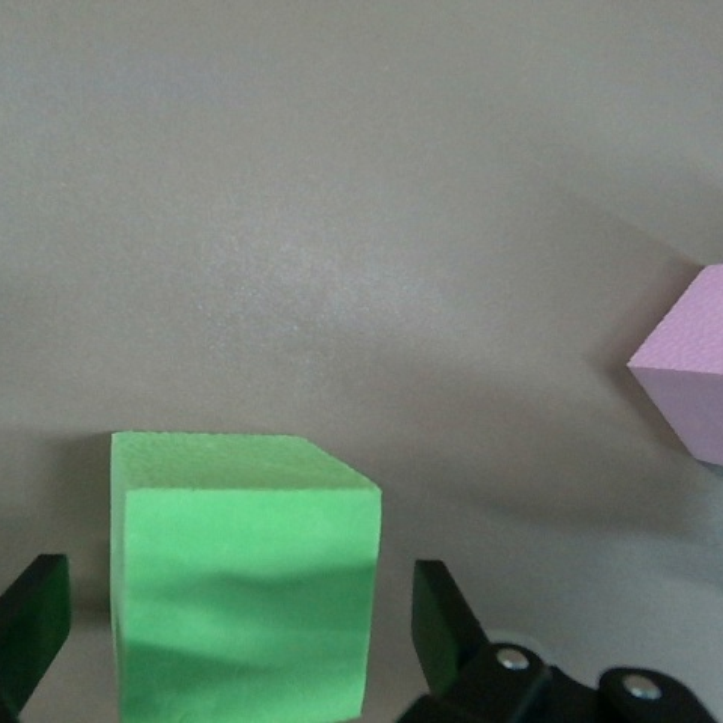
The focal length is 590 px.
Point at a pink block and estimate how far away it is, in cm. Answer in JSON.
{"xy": [693, 365], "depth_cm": 21.3}
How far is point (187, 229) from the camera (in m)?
0.177
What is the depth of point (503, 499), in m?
0.224
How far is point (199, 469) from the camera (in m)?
0.136
